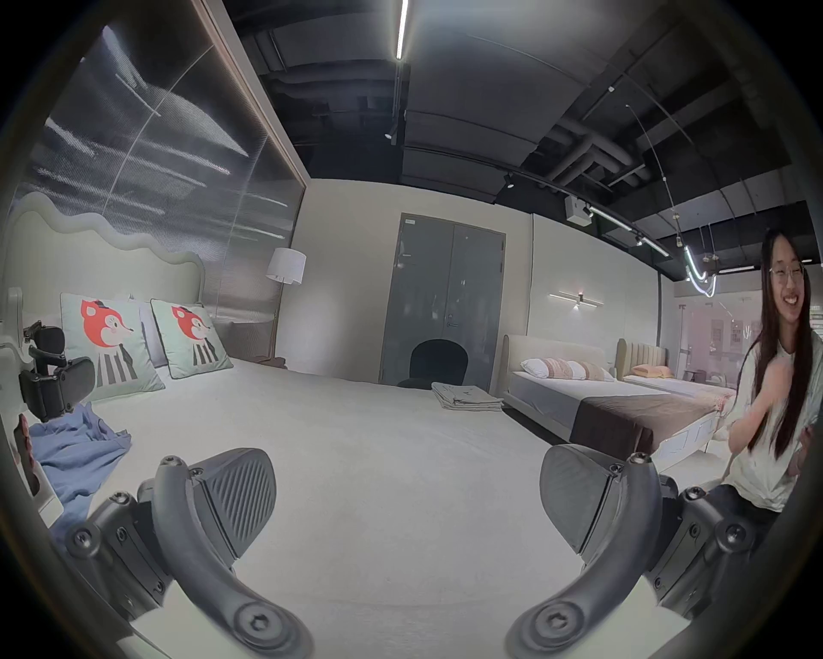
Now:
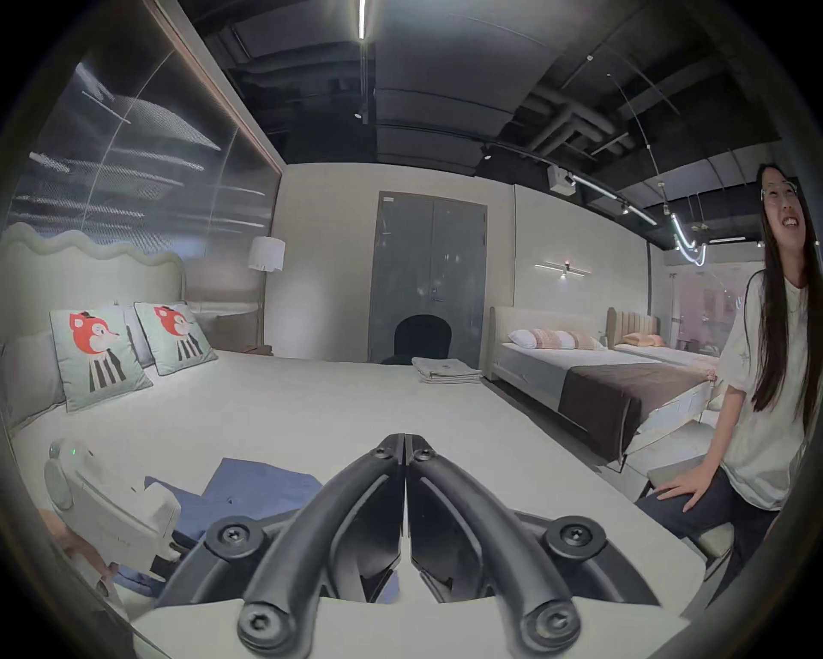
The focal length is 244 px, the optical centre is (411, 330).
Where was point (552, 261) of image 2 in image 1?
[566, 291]
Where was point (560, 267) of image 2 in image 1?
[574, 297]
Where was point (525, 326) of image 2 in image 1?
[538, 355]
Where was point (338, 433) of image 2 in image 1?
[371, 458]
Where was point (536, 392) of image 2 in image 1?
[547, 422]
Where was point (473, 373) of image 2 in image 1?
[495, 401]
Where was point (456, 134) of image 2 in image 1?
[480, 161]
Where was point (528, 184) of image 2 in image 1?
[546, 214]
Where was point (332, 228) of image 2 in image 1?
[353, 246]
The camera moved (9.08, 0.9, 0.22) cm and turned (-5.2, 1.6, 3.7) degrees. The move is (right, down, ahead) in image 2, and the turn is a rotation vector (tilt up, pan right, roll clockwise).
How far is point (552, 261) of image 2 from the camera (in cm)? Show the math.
In image 1: (566, 291)
Lens distortion: too large to triangulate
Depth by eye ≈ 312.4 cm
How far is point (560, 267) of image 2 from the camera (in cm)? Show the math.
In image 1: (574, 297)
Lens distortion: too large to triangulate
Depth by eye ≈ 314.6 cm
